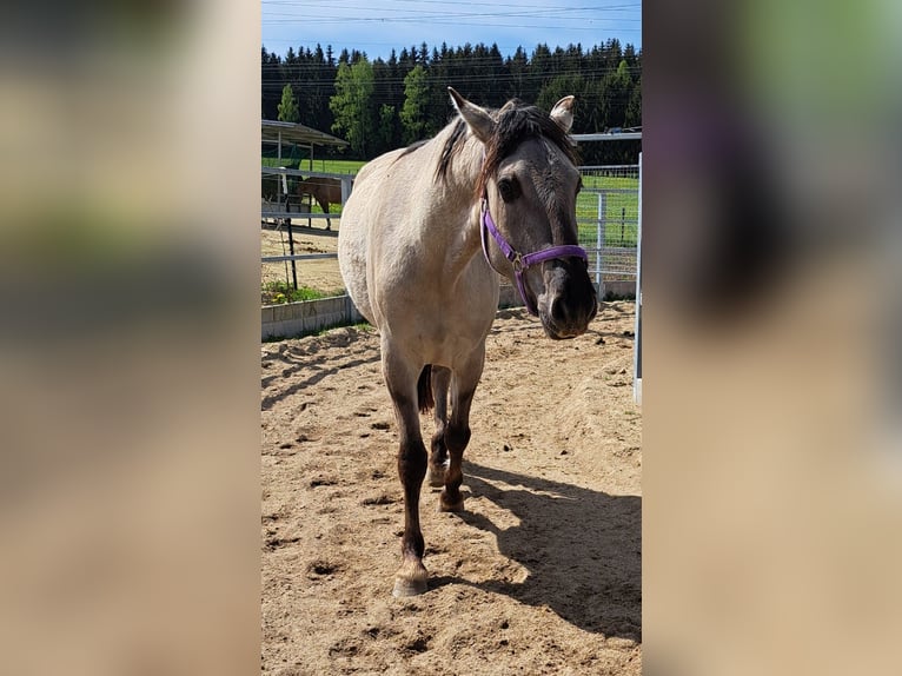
The dun horse @ (455, 278) sits 2.8 m from the camera.
